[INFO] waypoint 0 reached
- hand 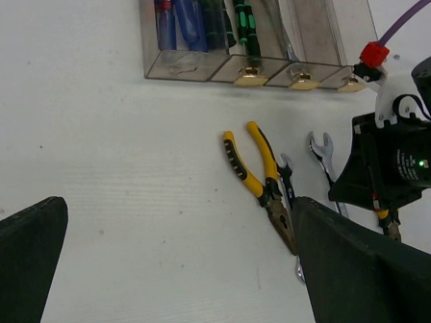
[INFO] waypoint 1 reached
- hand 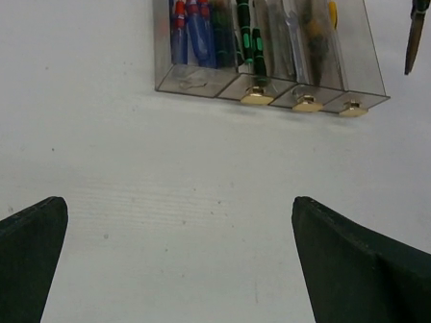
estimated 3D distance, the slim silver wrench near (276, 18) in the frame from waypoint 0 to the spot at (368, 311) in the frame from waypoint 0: 18.2 inches
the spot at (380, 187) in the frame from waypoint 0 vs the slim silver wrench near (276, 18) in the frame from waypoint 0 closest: the spot at (380, 187) in the frame from waypoint 0
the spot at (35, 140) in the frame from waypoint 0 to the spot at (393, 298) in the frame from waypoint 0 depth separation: 10.9 inches
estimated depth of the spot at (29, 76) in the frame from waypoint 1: 14.8 inches
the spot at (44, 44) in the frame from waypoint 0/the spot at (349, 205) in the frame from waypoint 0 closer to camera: the spot at (44, 44) in the frame from waypoint 0
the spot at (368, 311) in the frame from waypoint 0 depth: 3.5 inches
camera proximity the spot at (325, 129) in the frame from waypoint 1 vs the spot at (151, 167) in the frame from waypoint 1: the spot at (151, 167) in the frame from waypoint 1
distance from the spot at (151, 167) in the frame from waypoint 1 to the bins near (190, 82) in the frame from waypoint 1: 4.2 inches
